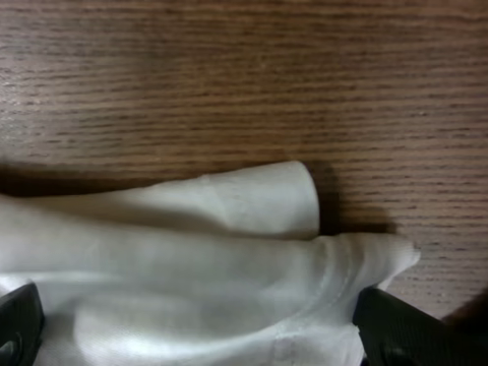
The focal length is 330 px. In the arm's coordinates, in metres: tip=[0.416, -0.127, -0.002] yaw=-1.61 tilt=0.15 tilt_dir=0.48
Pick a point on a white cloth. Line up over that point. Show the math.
White cloth: at (163, 296)
Spot straight below the gripper: (205, 303)
Gap right in the picture ≈ -0.011 m
Gap up in the picture ≈ 0.003 m
Picture right, in the arm's axes = (cos(yaw), sin(yaw)) = (cos(-1.61), sin(-1.61)) = (-0.039, -0.999)
Picture up, in the arm's axes = (-sin(yaw), cos(yaw)) = (0.999, -0.039)
Move = gap right × picture right + gap up × picture up = -0.011 × (-0.039, -0.999) + 0.003 × (0.999, -0.039) = (0.003, 0.011) m
Goal = tip + move = (0.416, -0.127) + (0.003, 0.011) = (0.419, -0.116) m
Distance to move = √(0.003² + 0.011²) = 0.011 m
Lined up already (within 0.02 m)? 0.011 < 0.02, so yes
